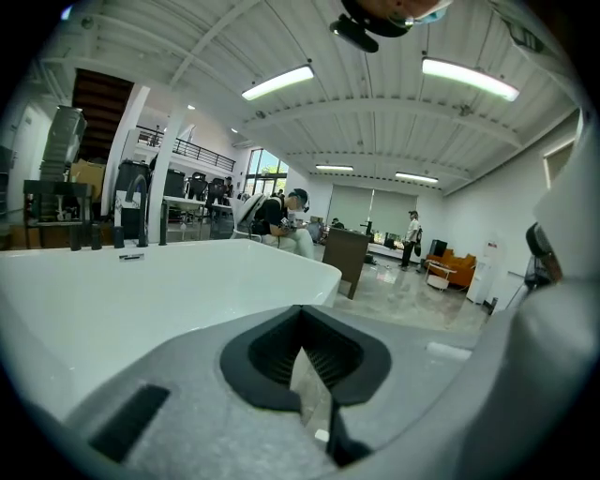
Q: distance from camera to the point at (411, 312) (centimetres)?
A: ~127.1 cm
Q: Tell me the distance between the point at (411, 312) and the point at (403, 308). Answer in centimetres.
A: ~10.2 cm
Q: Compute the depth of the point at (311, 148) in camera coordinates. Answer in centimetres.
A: ~376.9 cm
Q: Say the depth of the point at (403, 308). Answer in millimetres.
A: ~1356 mm
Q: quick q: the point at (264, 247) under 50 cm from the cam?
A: nope
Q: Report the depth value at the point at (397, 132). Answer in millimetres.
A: ~2117 mm
